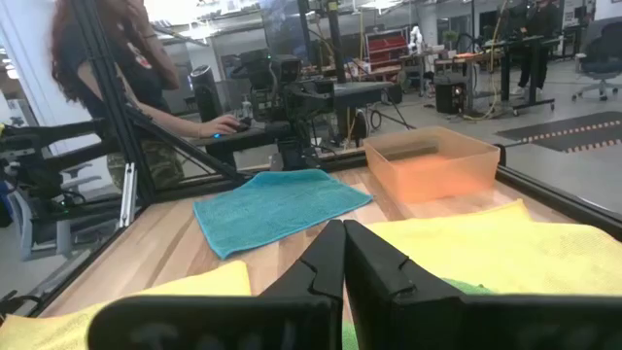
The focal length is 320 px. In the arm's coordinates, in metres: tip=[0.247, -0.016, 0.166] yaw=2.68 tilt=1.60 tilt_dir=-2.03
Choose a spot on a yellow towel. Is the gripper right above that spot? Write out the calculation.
Yellow towel: pixel (52, 333)
Where the gripper would land: below the image
Gap right in the image ≈ -0.344 m
Gap up in the image ≈ 0.189 m
Image right, in the arm's axes = (cos(yaw), sin(yaw)) = (cos(2.68), sin(2.68)) = (-0.895, 0.445)
Image up, in the arm's axes = (-sin(yaw), cos(yaw)) = (-0.445, -0.895)
Move = gap right × image right + gap up × image up = -0.344 × (-0.895, 0.445) + 0.189 × (-0.445, -0.895) = (0.224, -0.322) m
New position = tip + move = (0.247, -0.016) + (0.224, -0.322) = (0.471, -0.338) m
Distance to move = √(0.224² + (-0.322)²) = 0.392 m
Lined up (within 0.02 m)? 0.392 ≥ 0.02, so no
